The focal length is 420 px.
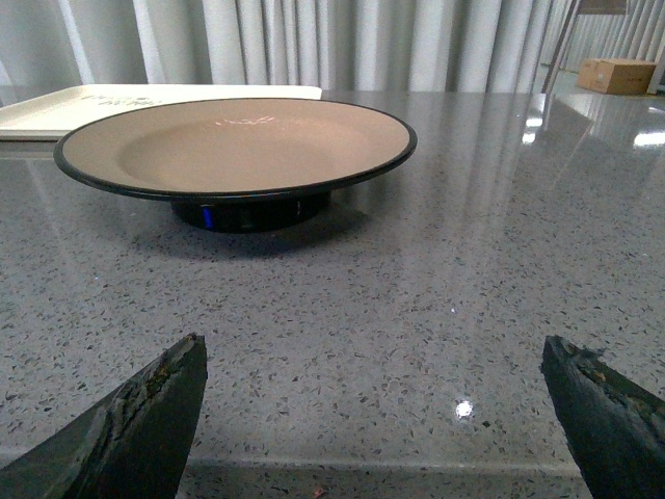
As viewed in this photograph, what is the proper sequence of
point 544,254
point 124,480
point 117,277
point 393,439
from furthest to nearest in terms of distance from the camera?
point 544,254
point 117,277
point 393,439
point 124,480

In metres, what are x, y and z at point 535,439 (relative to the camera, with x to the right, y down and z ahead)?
(0.065, 0.060, 0.132)

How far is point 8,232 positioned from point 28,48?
649 mm

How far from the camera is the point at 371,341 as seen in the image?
17.0 cm

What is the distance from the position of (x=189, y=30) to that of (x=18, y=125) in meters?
0.337

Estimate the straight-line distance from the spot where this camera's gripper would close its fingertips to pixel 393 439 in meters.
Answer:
0.050

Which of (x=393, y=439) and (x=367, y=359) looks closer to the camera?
(x=393, y=439)

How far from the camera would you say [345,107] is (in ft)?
1.119

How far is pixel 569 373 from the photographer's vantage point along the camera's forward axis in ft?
0.293

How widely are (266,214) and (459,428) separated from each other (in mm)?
165

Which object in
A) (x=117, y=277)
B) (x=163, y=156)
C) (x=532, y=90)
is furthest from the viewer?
(x=532, y=90)

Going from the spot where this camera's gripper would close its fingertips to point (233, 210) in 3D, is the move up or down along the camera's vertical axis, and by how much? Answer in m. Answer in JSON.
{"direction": "up", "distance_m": 0.049}

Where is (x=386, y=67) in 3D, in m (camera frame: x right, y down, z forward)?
(0.089, -0.315, 0.693)

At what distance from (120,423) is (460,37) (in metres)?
0.759

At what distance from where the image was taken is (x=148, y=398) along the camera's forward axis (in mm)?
76

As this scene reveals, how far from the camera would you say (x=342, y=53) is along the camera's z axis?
2.234 ft

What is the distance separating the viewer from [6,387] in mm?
148

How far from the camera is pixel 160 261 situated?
0.224 metres

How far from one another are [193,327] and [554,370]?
0.451ft

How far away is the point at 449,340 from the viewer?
17.2 centimetres

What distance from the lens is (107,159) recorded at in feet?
0.845

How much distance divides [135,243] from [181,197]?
2.61 inches

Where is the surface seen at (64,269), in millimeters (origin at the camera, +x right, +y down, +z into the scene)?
(-141, 8, 216)

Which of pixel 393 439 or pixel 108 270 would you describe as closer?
pixel 393 439

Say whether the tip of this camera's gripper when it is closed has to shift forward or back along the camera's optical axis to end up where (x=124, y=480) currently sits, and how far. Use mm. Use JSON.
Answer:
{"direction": "back", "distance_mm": 30}

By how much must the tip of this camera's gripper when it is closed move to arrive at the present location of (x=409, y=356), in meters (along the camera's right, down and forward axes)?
(0.023, 0.018, 0.063)

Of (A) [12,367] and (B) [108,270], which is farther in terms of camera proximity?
(B) [108,270]
